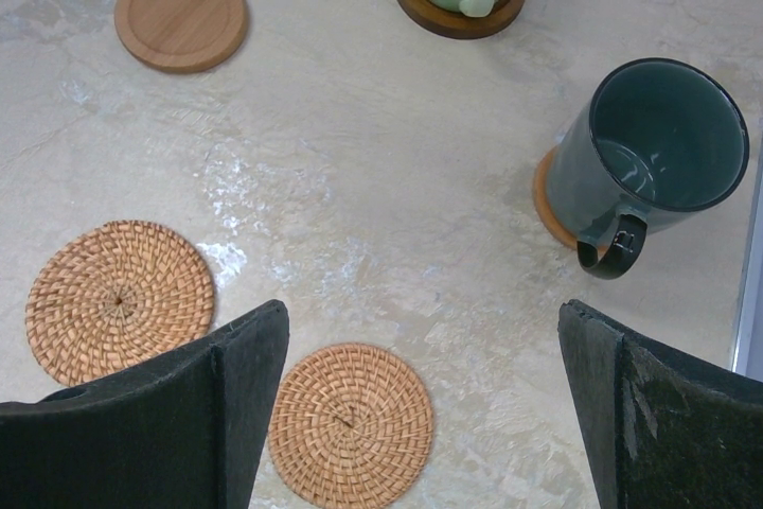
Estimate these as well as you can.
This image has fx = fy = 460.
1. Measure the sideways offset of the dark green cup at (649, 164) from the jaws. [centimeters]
15.7 centimeters to the right
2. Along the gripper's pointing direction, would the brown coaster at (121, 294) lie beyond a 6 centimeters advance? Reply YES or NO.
YES
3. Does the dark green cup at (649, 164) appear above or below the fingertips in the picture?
above
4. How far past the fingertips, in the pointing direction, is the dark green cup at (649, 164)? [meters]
0.172 meters
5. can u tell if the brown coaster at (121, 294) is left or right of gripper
left
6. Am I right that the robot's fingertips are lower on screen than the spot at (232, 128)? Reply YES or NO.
YES
